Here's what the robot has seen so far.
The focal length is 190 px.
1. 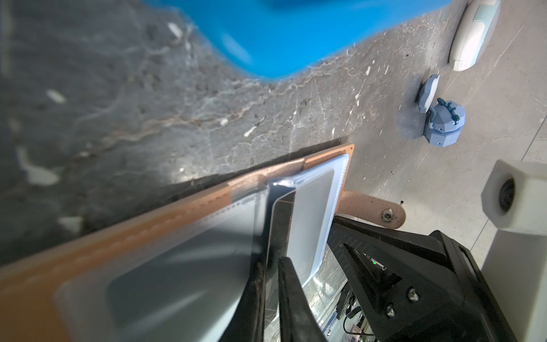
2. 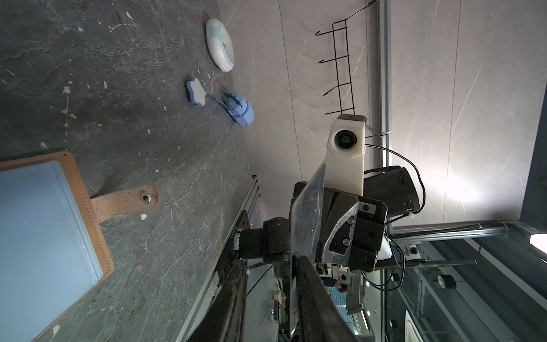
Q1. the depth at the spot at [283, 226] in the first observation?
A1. 95 mm

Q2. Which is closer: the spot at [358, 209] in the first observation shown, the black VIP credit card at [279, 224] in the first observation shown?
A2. The black VIP credit card at [279, 224] in the first observation shown

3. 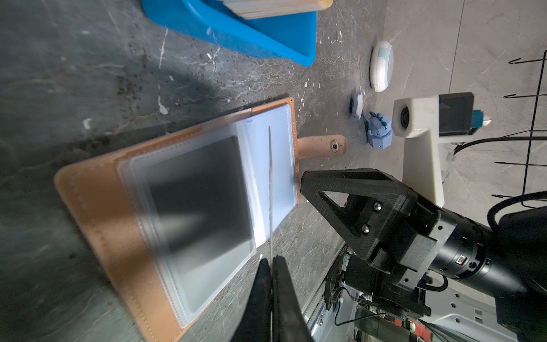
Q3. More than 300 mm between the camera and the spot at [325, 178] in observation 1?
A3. No

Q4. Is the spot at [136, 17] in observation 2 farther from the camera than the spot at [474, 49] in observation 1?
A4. No

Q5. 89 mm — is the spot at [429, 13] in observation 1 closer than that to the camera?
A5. No

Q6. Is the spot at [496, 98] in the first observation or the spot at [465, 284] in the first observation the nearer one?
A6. The spot at [465, 284] in the first observation

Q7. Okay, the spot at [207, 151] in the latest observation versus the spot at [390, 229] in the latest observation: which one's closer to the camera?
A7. The spot at [207, 151] in the latest observation

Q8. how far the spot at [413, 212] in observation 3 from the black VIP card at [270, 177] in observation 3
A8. 122 mm

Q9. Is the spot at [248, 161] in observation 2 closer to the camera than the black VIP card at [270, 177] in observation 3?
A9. No

